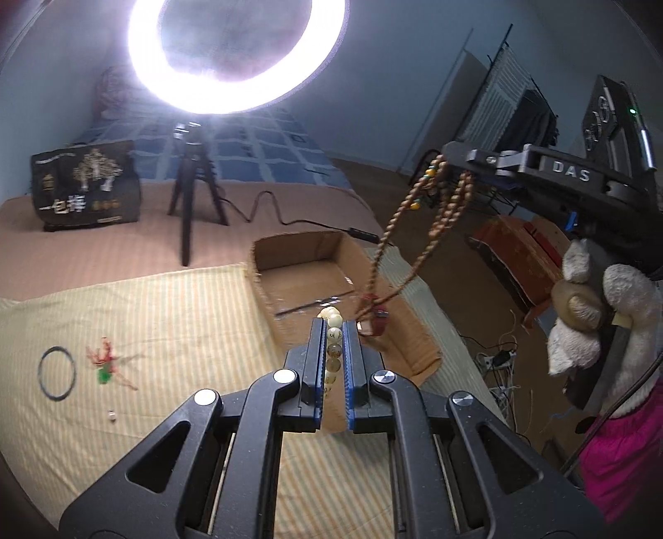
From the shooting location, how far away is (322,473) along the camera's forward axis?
20.3 centimetres

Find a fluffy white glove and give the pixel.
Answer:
[574, 345]

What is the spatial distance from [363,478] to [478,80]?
2.605 m

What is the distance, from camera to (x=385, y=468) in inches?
8.76

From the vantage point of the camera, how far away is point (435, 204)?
1.787m

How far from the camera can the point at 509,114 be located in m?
1.457

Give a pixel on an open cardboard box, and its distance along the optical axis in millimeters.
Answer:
[296, 243], 379 millimeters

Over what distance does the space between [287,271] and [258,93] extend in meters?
0.257

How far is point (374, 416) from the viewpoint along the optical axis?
0.204ft

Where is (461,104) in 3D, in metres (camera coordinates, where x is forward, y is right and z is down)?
(1.719, 1.134, -1.377)

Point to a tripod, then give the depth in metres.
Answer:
[187,197], 0.306 metres

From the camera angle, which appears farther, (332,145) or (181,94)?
(332,145)

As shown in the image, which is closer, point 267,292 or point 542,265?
point 267,292

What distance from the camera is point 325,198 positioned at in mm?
610

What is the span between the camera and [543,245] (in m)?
1.341

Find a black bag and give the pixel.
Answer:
(89, 187)

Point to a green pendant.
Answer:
(109, 363)

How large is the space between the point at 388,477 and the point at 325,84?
1.801 meters

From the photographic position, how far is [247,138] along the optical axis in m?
0.781

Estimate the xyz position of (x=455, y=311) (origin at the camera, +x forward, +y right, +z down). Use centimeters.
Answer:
(102.4, 54.2, 21.8)

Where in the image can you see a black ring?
(57, 373)

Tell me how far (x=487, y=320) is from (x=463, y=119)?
1.386 meters
